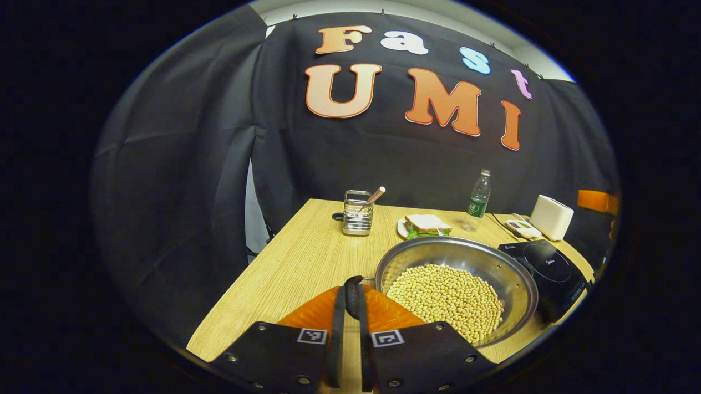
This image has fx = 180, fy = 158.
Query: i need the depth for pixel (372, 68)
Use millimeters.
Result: Approx. 515 millimeters
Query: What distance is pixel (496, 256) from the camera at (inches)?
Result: Approx. 9.2 inches
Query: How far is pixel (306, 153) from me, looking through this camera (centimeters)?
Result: Approx. 69.4 centimeters
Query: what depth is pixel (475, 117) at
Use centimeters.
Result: Approx. 53.1 centimeters
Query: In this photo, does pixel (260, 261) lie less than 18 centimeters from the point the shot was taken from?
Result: No
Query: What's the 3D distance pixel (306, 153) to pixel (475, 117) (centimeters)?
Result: Approx. 73.7 centimeters
